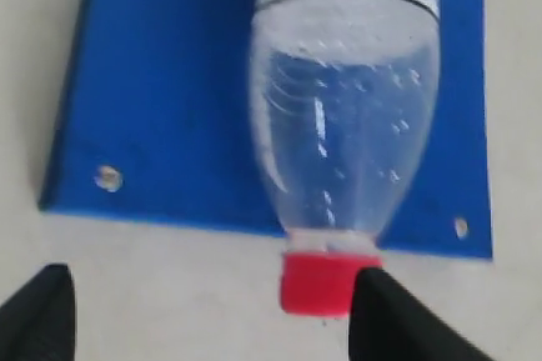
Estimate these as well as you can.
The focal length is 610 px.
The gripper is lined up with the bottle once it moves 39 mm to the right and 27 mm up.
To line the gripper up with the blue binder, it needs to move 24 mm to the left.
From the viewpoint of this photo, the blue binder is 219 mm away.
Looking down the gripper's axis, the fingertips are behind the bottle by 86 mm.
